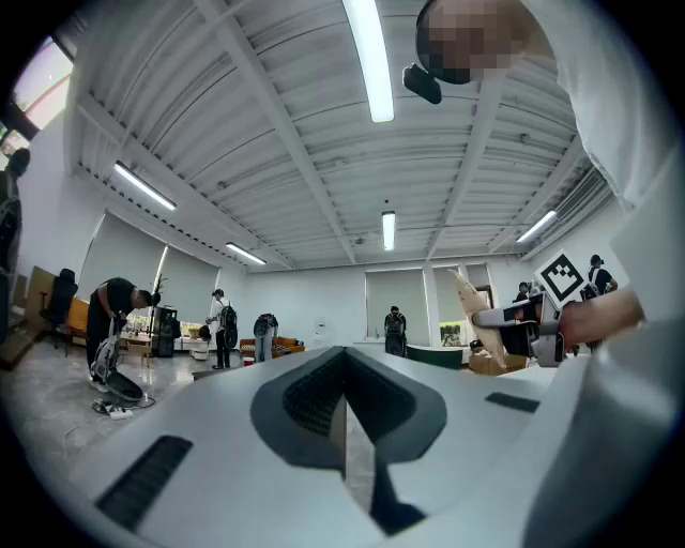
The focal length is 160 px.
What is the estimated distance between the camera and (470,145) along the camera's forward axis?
1.20 m

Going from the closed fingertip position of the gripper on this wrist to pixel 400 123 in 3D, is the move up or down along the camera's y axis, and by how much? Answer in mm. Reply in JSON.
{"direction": "up", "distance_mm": 1488}

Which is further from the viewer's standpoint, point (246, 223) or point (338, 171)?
point (246, 223)

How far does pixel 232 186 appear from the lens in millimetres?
1932

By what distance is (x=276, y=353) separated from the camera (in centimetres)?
338.4

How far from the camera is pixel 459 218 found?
8.294 feet

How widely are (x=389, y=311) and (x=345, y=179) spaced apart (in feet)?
10.40

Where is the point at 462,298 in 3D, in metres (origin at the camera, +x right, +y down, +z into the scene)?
(0.221, 0.051, 0.254)

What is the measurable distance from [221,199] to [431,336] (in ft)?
16.70

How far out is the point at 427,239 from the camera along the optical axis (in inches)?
129.29

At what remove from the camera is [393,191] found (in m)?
2.09

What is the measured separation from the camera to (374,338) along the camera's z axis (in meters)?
3.54

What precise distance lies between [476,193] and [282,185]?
9.400 ft

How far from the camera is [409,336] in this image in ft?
11.77

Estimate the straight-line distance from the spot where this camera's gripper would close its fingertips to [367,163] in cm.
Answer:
208.2

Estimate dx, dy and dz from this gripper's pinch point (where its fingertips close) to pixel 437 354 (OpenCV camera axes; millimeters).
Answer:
(1777, 1545, 2471)

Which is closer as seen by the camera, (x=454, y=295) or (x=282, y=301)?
(x=454, y=295)

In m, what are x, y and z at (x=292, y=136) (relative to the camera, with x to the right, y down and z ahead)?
(-0.477, -1.292, 1.263)

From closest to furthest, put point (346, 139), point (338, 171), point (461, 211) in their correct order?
point (346, 139) < point (338, 171) < point (461, 211)

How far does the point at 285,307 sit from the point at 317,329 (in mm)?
1266

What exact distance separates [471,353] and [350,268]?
3.54 meters

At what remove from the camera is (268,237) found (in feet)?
10.86

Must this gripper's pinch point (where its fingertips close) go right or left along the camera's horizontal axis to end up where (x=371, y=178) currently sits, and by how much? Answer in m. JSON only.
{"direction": "right", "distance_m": 0.374}

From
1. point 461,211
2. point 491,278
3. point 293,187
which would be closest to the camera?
point 293,187

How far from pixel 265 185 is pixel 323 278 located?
9.538 ft

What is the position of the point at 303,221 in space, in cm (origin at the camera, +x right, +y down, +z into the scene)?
(-69.6, -88.3, 279.8)

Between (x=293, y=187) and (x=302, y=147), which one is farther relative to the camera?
(x=293, y=187)
